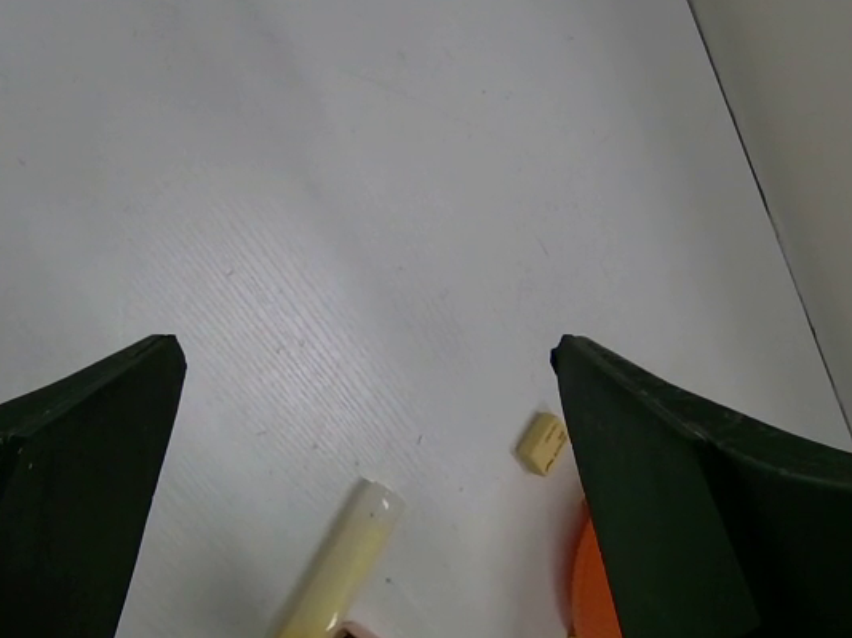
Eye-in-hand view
Question: Say whether the tiny tan block at pixel x=542, y=442 is less than 0.4 metres from the pincer tips. Yes or no?
Answer: yes

